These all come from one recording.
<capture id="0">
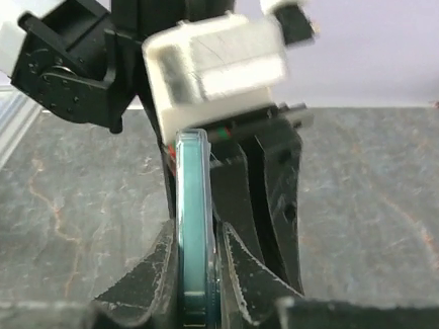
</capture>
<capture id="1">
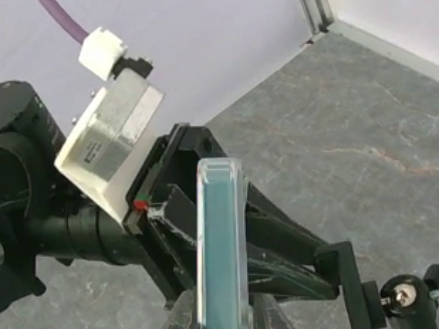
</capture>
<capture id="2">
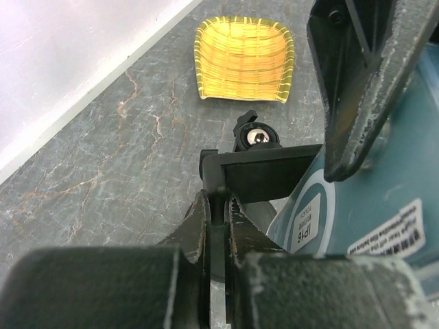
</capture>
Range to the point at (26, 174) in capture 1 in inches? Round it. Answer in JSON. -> {"result_in": 12}
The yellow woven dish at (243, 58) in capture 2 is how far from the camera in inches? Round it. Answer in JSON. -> {"result_in": 19}
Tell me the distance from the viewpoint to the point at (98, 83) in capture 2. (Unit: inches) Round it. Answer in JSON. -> {"result_in": 17}
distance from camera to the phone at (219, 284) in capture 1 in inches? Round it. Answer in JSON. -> {"result_in": 5}
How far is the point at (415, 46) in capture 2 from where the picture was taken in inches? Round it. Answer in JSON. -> {"result_in": 3}
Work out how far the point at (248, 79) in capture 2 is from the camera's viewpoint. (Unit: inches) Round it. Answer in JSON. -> {"result_in": 17}
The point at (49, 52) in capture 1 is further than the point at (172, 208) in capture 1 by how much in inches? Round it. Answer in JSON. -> {"result_in": 18}
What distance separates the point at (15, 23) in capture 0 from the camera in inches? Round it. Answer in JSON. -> {"result_in": 10}
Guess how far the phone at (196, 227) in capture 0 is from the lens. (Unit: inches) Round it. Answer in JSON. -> {"result_in": 5}
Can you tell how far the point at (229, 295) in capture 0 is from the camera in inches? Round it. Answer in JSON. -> {"result_in": 3}
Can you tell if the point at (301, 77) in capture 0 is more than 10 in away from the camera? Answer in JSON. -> {"result": true}
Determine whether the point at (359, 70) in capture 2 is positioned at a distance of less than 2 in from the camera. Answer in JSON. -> {"result": false}
